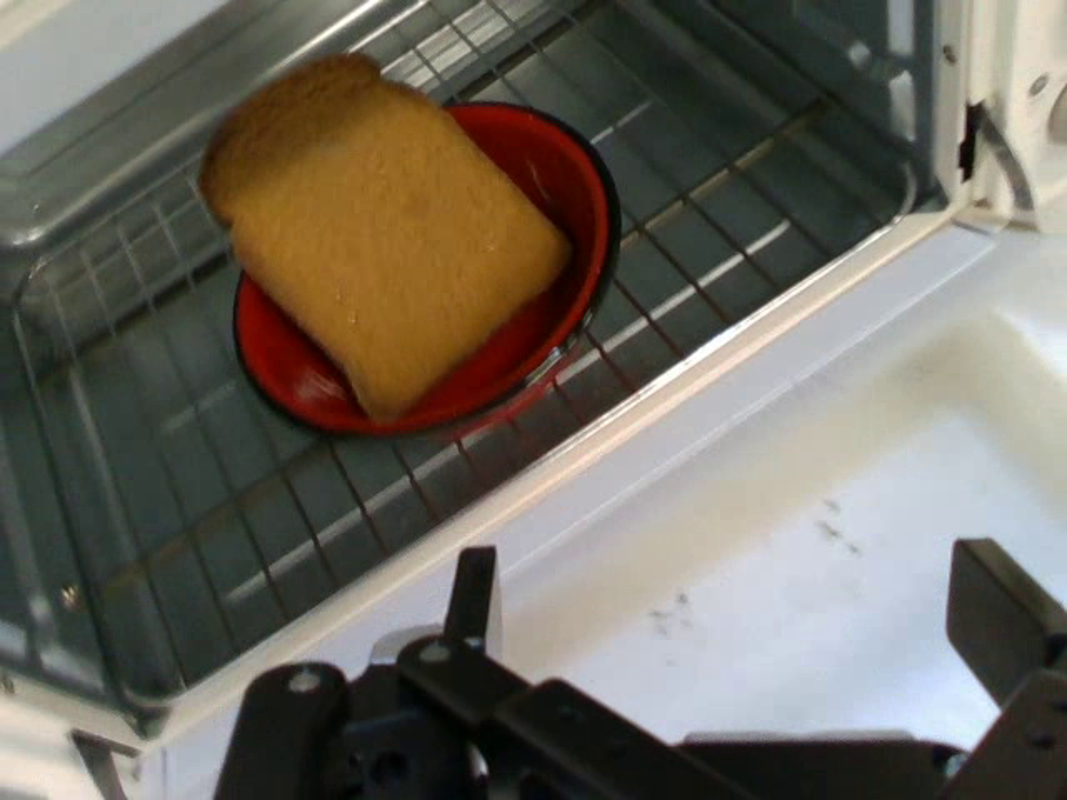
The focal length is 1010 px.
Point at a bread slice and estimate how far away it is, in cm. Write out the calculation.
Pixel: (369, 215)
Edge pixels: (259, 92), (482, 343)
Apparent span = sqrt((482 - 259)**2 + (343 - 92)**2) = 336 px
Real span ~ 13.3 cm
Distance = focal length * real span / apparent span = 1010 * 13.3 / 336 = 40.0 cm
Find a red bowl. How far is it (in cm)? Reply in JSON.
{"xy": [551, 162], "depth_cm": 39.8}
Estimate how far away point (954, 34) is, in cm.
33.1
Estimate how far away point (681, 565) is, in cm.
41.2
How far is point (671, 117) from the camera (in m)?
0.496
